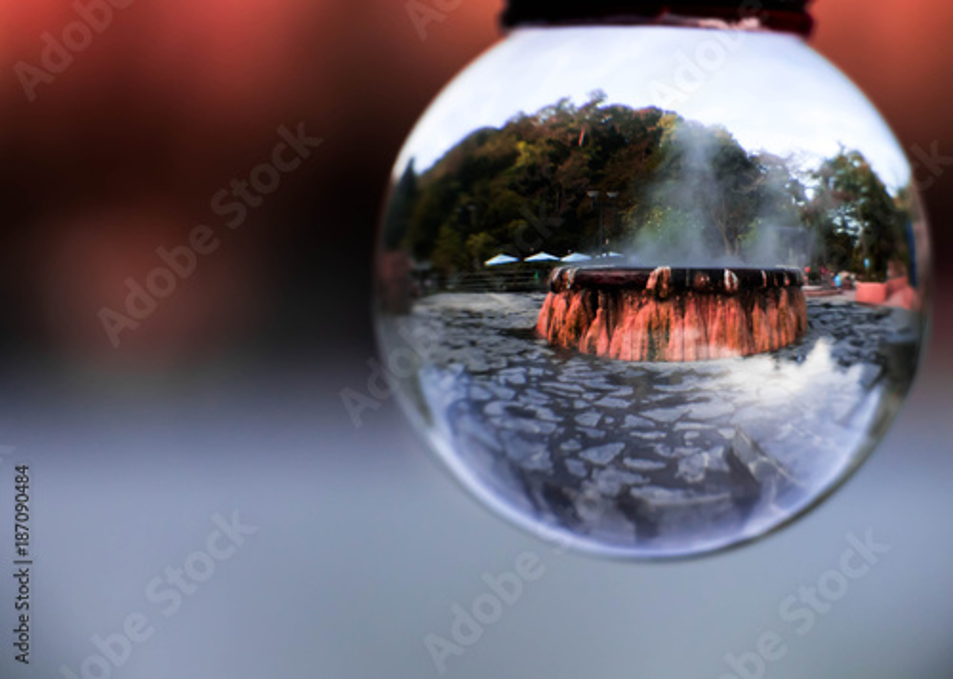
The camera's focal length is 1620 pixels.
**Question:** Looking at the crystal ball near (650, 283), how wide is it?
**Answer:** about 80 millimetres

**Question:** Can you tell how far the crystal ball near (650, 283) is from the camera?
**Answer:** about 240 millimetres

